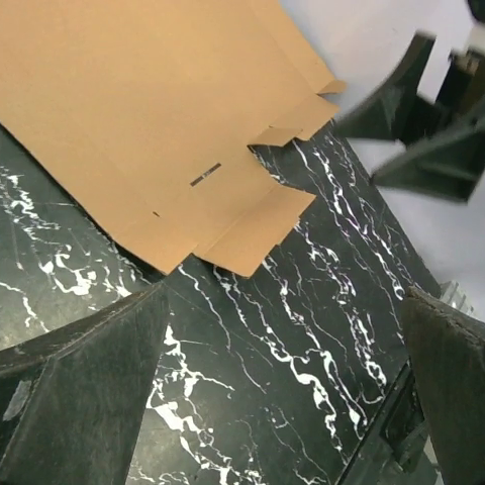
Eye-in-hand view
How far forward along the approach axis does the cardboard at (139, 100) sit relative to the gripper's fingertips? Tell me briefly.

About 12.9 in, forward only.

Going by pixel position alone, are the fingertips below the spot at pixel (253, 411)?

No.

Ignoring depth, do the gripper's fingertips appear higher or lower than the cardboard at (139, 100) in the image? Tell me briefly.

In the image, the gripper's fingertips appear lower than the cardboard at (139, 100).

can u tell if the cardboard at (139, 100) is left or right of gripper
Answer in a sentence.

I'd say left.

